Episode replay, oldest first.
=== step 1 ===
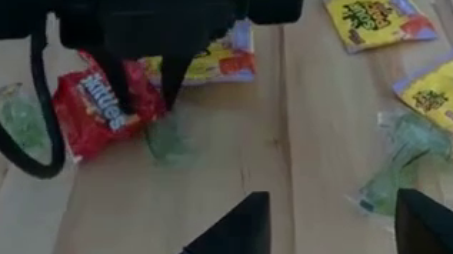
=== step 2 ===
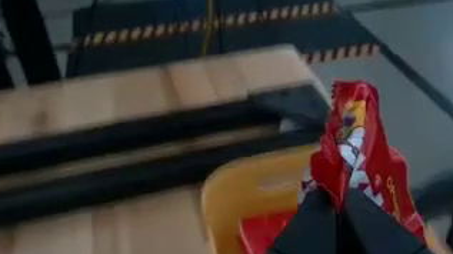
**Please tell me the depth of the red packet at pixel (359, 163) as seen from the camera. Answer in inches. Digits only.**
4.1

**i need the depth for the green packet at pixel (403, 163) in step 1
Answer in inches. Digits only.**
10.7

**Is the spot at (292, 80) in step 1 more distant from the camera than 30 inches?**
no

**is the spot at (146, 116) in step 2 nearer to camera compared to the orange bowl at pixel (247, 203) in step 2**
no

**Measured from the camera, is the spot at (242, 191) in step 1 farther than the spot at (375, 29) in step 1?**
no

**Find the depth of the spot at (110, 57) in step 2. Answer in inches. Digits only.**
92.1

